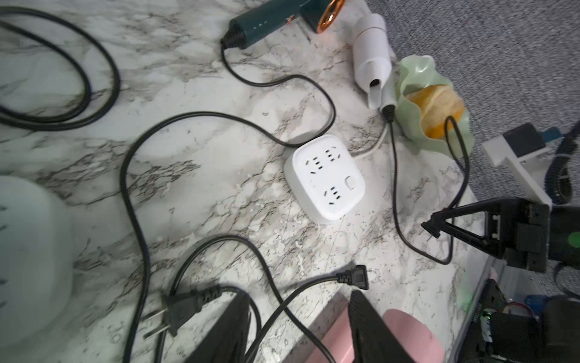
1. To avoid crossing, the arm entering from the image's right edge should take which object, the white square power strip or the two-prong plug at <182, 305>? Answer in JSON.
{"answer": "the white square power strip"}
2. If a robot told to pick up whichever of the white square power strip or the two-prong plug at <182, 305> is on the right grabbed the wrong one, which did it grab? Answer in JSON.
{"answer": "the two-prong plug"}
3. Suppose the two-prong plug at <182, 305> were placed in the black plug at <353, 276>'s spot. Would it appear smaller in the camera image than it does now? Answer in JSON.
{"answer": "yes"}
4. In a left-right flipped copy of this image, is the gripper to the right or left of the black plug at <353, 276>? Answer in JSON.
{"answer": "right"}
5. Lowering the maximum range of a depth filter until one of the two-prong plug at <182, 305> or the white square power strip is dropped, which goes first? Answer in JSON.
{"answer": "the white square power strip"}
